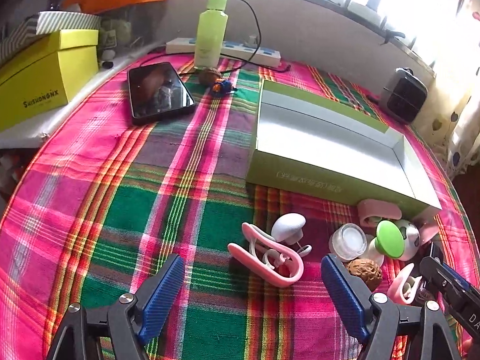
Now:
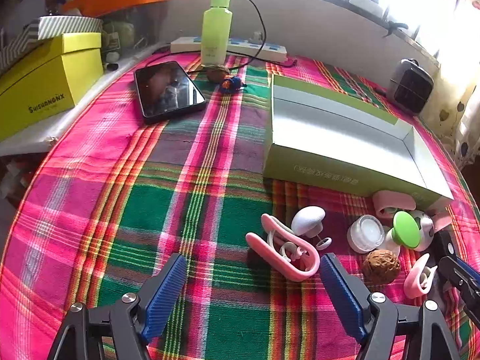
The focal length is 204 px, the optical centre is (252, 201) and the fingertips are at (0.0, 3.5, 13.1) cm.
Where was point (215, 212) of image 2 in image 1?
[196, 215]
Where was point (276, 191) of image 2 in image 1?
[258, 197]
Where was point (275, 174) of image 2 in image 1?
[257, 179]
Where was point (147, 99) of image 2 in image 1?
[139, 99]
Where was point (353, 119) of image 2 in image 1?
[342, 126]
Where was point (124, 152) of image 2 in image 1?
[112, 152]
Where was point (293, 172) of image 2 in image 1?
[276, 178]
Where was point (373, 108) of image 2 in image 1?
[363, 116]
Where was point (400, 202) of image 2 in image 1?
[385, 211]
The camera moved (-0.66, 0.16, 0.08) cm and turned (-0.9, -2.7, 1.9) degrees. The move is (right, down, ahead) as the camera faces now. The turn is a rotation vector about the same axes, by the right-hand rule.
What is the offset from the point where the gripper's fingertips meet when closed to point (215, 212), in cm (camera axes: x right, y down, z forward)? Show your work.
In image 1: (196, 215)
Lens distortion: small
Corrected for the turn = (196, 215) rotated by (0.9, 2.7, -1.9) degrees = (207, 213)
Parallax in x = 207 - 215 = -8 px, too small to triangulate
Depth ≈ 14.3 cm
Right of the camera = (x - centre x) × depth / focal length = (215 - 252) × 14.3 / 204 = -2.6 cm
Down from the camera = (y - centre y) × depth / focal length = (212 - 201) × 14.3 / 204 = 0.8 cm
Offset = (right, down, depth) - fingertips = (-2.6, 0.8, 14.3) - (0.0, 3.5, 13.1) = (-2.6, -2.7, 1.2) cm
Between the fingers? no
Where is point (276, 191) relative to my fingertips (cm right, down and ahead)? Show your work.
In image 1: (258, 197)
Lens distortion: small
Corrected for the turn = (258, 197) rotated by (0.9, 2.7, -1.9) degrees = (267, 193)
Parallax in x = 267 - 276 = -9 px, too small to triangulate
Depth ≈ 16.1 cm
Right of the camera = (x - centre x) × depth / focal length = (276 - 252) × 16.1 / 204 = 1.9 cm
Down from the camera = (y - centre y) × depth / focal length = (191 - 201) × 16.1 / 204 = -0.8 cm
Offset = (right, down, depth) - fingertips = (1.9, -0.8, 16.1) - (0.0, 3.5, 13.1) = (1.9, -4.3, 3.0) cm
Between the fingers? no
